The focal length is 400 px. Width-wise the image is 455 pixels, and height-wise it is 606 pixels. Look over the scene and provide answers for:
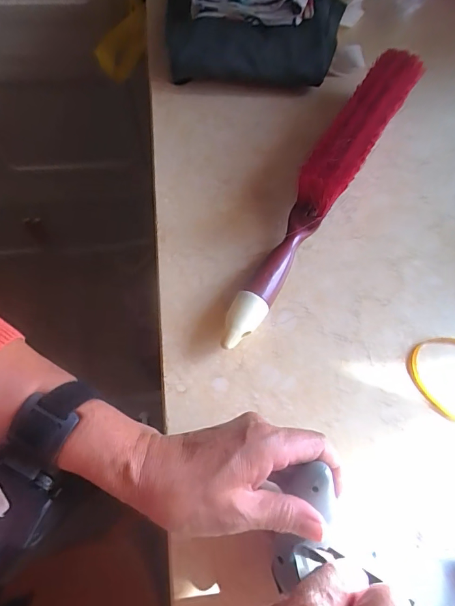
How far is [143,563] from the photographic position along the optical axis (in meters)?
0.76

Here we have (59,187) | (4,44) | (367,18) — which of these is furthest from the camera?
(59,187)

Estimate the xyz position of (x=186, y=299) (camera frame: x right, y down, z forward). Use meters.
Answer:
(-0.039, -0.003, 0.383)

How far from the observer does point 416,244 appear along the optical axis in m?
0.41

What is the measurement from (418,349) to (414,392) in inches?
1.54

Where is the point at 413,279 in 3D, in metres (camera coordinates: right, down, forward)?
(0.187, -0.024, 0.403)

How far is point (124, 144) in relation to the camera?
94.2 cm

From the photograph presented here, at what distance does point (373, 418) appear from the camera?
0.35m

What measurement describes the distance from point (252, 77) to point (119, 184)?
27.05 inches

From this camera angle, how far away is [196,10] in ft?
1.51

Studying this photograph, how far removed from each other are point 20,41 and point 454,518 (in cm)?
90.3

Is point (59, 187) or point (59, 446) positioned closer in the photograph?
point (59, 446)

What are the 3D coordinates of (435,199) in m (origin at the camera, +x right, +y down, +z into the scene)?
(0.227, -0.113, 0.437)

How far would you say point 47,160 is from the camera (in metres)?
0.94

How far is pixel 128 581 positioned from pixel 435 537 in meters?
0.65

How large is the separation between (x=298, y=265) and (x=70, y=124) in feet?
2.33

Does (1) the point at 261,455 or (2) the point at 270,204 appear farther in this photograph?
(2) the point at 270,204

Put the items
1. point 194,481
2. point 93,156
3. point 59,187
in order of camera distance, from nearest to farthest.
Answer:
point 194,481, point 93,156, point 59,187

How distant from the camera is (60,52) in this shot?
0.72 m

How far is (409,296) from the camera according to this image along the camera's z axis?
0.40 metres

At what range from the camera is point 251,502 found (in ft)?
0.82

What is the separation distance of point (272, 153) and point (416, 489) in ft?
1.17

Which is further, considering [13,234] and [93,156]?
[13,234]
